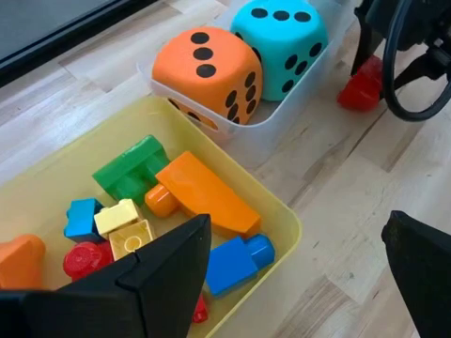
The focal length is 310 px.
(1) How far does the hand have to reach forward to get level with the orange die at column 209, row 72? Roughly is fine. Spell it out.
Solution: seven inches
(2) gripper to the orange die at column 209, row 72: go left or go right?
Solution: left
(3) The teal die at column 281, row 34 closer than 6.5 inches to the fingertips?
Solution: no
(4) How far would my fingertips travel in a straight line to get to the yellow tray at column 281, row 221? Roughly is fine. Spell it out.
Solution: five inches
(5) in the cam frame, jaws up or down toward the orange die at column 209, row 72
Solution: up
